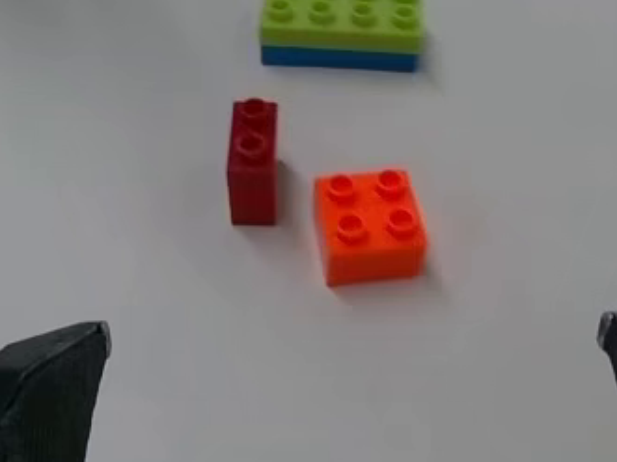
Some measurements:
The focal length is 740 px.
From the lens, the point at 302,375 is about 218 mm away.
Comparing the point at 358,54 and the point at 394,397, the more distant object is the point at 358,54.
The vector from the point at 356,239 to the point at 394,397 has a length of 48 mm.
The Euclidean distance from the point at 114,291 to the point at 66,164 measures 60 mm.
